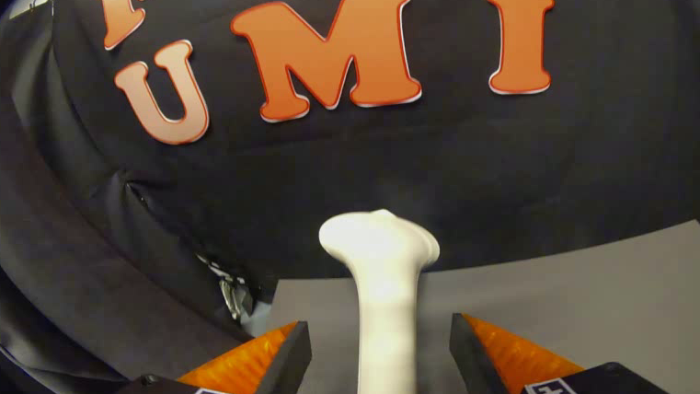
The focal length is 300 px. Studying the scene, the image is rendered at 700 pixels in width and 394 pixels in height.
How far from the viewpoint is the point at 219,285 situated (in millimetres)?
1151

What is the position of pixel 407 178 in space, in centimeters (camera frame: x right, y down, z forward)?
(15.5, -6.0, 81.1)

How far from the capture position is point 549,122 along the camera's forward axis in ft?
2.04

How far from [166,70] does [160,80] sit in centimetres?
4.0

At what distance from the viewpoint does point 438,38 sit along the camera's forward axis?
0.54 m

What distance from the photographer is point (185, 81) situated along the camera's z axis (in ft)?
2.14

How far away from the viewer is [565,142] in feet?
2.11

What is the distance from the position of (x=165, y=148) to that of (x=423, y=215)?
85.5 centimetres

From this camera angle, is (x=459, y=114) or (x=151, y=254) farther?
(x=151, y=254)

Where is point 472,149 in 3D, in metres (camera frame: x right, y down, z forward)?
(0.310, -0.141, 0.717)

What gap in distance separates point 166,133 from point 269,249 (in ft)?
2.02

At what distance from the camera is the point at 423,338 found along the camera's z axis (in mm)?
214

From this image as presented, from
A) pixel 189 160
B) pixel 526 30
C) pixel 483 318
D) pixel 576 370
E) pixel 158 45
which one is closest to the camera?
pixel 576 370

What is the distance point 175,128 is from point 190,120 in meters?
0.07

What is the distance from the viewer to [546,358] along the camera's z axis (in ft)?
0.28

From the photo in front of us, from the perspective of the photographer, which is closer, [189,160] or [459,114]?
[459,114]

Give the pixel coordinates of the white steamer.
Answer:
(382, 339)

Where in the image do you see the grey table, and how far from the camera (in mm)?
(608, 295), 191 mm

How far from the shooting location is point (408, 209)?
0.89m
